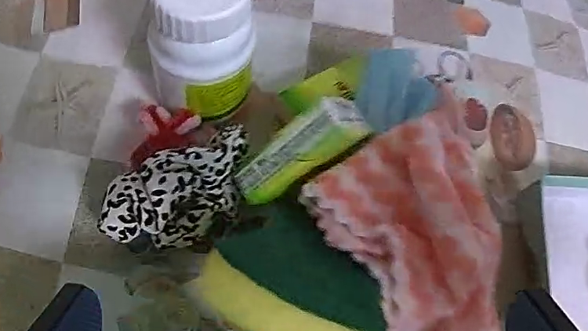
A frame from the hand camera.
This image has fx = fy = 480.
Question: Would moving the green packet located at [302, 147] rightward in the camera view bring it horizontally closer to the black-and-white scrunchie?
Answer: No.

Question: If someone at the camera is told to take the rightmost of the two, which do they pick, the green packet located at [302, 147] or the black-and-white scrunchie?
Answer: The green packet.

Question: Suppose the wrist-camera picture is spun 180 degrees. Of the green packet located at [302, 147] or the white pill bottle located at [201, 41], which ends up closer to the image's top?
Answer: The green packet.

Question: After applying np.flipud to the image, which would appear lower, the black-and-white scrunchie or the white pill bottle located at [201, 41]?
Answer: The white pill bottle.

